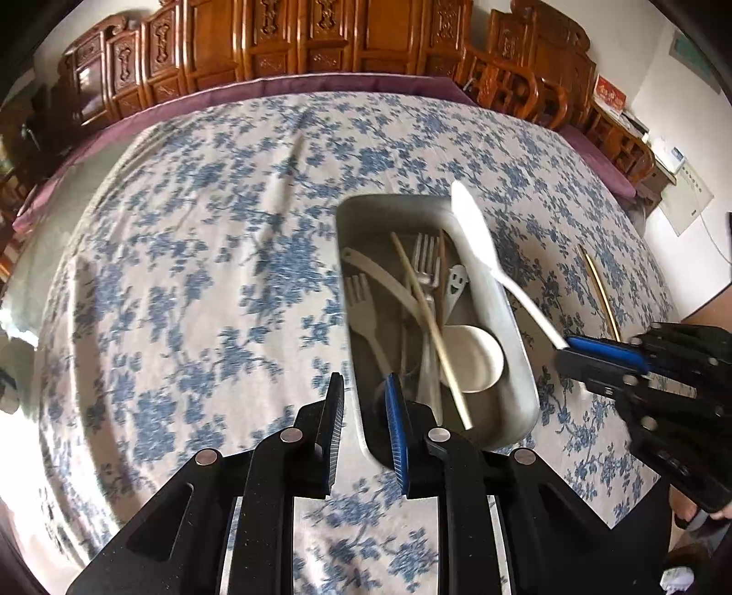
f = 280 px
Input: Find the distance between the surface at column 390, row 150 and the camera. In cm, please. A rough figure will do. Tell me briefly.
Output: From the lens, the surface at column 390, row 150 is about 35 centimeters away.
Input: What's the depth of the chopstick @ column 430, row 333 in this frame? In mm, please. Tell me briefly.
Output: Looking through the camera, the chopstick @ column 430, row 333 is about 213 millimeters away.
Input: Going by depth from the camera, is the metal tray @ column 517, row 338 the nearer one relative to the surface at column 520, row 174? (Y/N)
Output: Y
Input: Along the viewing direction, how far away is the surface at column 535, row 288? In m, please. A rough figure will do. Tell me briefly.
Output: Measured from the camera, the surface at column 535, row 288 is 0.27 meters away.
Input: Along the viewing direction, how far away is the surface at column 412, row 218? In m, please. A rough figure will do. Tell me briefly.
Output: The distance between the lens and the surface at column 412, row 218 is 0.25 meters.
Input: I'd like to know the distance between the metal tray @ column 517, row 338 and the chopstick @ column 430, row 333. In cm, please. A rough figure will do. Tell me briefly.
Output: Straight-line distance, the metal tray @ column 517, row 338 to the chopstick @ column 430, row 333: 7 centimeters.
